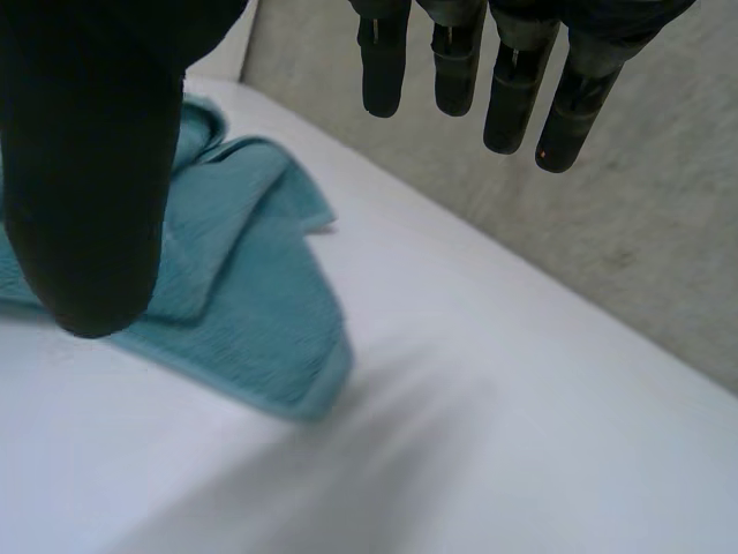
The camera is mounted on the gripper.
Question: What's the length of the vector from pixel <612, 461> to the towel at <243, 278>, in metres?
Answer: Roughly 0.308 m.

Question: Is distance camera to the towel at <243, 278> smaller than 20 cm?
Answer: no

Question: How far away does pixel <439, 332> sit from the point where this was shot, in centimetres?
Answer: The depth is 38.7 cm.

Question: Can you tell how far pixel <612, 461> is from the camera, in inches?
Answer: It's about 13.5 in away.

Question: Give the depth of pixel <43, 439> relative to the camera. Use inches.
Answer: Around 7.7 in.

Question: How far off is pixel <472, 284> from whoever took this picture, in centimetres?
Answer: Around 50.5 cm.

